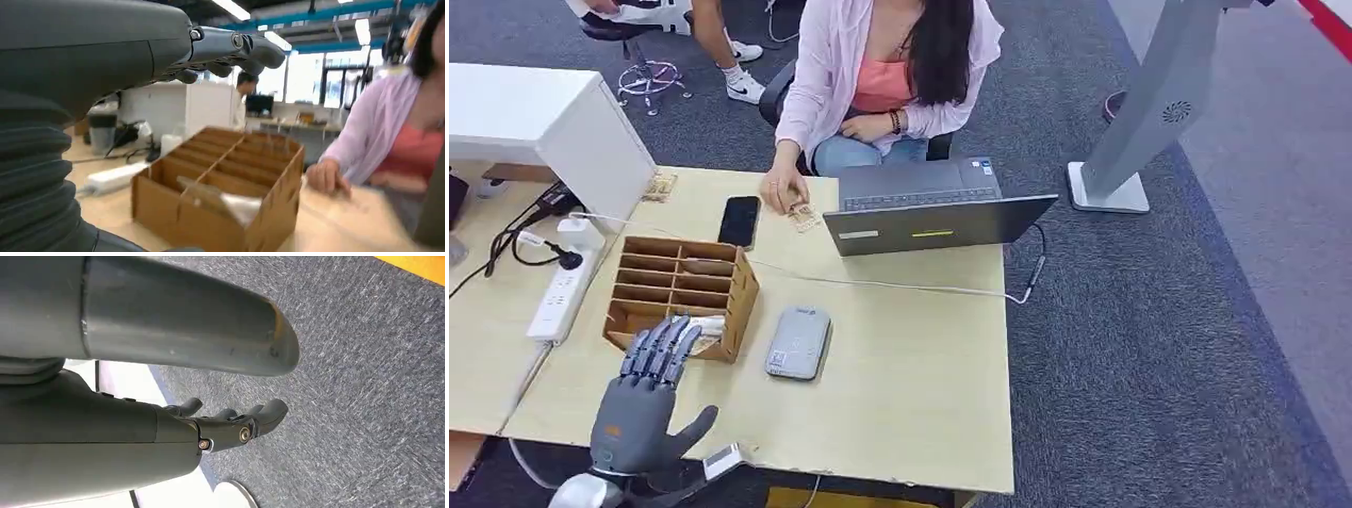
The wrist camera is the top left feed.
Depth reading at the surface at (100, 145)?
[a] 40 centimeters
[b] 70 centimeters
[b] 70 centimeters
